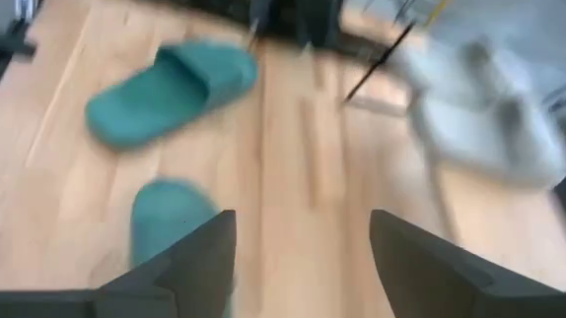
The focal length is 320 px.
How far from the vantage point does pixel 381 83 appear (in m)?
0.659

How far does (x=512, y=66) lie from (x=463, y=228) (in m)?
0.261

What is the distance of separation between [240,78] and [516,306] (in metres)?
0.448

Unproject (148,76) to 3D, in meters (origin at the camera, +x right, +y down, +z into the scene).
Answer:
(-0.181, -0.112, 0.427)

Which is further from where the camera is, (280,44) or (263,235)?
(280,44)

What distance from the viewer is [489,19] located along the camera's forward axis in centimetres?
326.7

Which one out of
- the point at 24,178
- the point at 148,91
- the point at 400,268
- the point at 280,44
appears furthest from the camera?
the point at 280,44

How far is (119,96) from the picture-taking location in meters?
0.396

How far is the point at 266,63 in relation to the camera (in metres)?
0.564

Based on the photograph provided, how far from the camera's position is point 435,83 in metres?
0.412

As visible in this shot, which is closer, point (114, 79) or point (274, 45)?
point (114, 79)

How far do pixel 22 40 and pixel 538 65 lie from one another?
13.340 ft

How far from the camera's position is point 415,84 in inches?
16.13

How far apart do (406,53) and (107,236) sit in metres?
0.426

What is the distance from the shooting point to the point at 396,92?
0.664m

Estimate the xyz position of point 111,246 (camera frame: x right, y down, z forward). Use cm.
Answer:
(-18.6, 9.5, 34.0)

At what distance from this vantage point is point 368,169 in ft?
1.747

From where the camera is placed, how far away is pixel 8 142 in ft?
1.151

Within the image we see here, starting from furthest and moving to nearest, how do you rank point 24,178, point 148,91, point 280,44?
point 280,44, point 148,91, point 24,178

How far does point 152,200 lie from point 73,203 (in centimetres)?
8.8

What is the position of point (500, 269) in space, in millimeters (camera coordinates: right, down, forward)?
(45, 23, 66)

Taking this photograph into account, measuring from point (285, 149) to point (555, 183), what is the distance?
0.347m

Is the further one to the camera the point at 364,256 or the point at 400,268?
the point at 364,256
